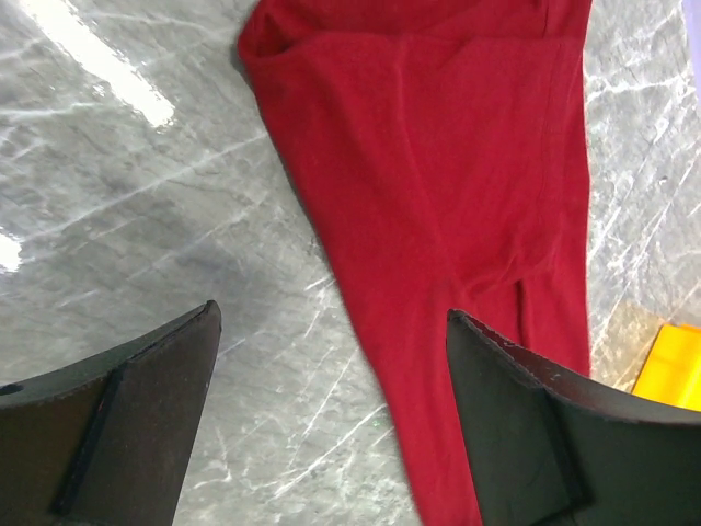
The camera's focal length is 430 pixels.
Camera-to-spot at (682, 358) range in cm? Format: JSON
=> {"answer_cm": 57.8}
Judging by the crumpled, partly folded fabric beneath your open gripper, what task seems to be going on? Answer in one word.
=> Folding
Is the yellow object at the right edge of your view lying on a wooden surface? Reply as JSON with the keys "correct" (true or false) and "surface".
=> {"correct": false, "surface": "grey marble-patterned surface"}
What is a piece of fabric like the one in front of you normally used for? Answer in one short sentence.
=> It is normally used for wiping or covering things, or worn as clothing.
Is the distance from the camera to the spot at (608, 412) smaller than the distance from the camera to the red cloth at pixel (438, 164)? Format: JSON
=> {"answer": true}
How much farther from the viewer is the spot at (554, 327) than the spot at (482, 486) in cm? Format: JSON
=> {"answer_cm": 33.3}
